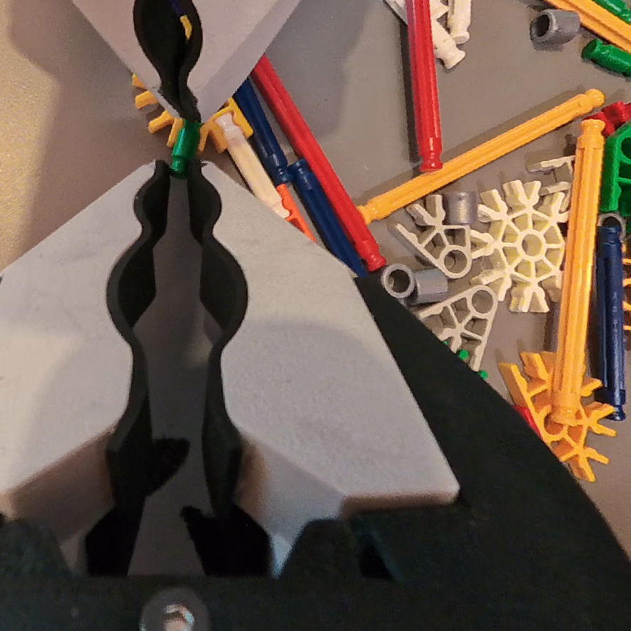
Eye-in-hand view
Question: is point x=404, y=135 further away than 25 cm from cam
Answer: no

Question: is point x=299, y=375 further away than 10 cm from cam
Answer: no

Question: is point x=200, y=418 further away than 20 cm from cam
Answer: no

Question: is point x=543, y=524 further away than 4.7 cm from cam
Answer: yes

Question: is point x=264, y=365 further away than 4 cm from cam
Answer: yes

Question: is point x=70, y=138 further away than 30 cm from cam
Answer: no

